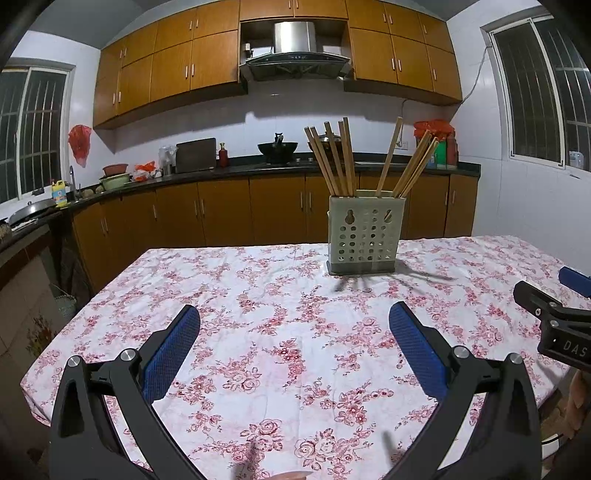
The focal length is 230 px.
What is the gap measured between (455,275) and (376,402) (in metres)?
0.33

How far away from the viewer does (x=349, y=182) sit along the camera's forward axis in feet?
1.12

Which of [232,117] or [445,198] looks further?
[232,117]

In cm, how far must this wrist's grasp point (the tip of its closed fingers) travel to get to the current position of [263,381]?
13.6

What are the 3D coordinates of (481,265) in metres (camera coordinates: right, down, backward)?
(0.431, 0.060, -0.394)

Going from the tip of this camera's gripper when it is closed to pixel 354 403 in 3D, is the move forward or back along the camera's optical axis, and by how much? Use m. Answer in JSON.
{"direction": "forward", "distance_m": 0.041}

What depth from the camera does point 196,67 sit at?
1333mm

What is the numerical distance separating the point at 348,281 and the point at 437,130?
2101 millimetres

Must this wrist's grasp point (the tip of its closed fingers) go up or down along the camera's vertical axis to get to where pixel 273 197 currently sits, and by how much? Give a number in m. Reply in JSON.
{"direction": "up", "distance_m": 0.323}

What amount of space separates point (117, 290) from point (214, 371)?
0.30m

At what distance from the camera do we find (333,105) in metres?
1.83

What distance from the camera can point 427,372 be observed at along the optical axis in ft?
0.22

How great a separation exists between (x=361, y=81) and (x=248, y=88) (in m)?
1.02

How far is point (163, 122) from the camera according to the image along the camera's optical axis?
1.82 meters

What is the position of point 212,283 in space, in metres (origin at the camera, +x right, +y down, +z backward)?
(-0.149, 0.079, -0.386)

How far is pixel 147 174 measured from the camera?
1.85 m

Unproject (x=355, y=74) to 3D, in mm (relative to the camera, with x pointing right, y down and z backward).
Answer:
(477, -1311, -1414)

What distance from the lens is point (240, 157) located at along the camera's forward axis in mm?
1973

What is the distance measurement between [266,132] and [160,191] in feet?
3.48

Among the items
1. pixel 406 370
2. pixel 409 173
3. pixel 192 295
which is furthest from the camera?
pixel 192 295

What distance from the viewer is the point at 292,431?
14.6 cm

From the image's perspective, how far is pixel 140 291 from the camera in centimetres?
35.1

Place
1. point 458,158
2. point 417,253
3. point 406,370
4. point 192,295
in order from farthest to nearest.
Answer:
1. point 458,158
2. point 417,253
3. point 192,295
4. point 406,370

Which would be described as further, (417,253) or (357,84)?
(357,84)

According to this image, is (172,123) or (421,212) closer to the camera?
(421,212)

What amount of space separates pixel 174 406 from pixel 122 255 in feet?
6.13

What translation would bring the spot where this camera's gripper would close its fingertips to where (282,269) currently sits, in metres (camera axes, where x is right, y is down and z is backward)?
(-0.024, 0.022, -0.309)
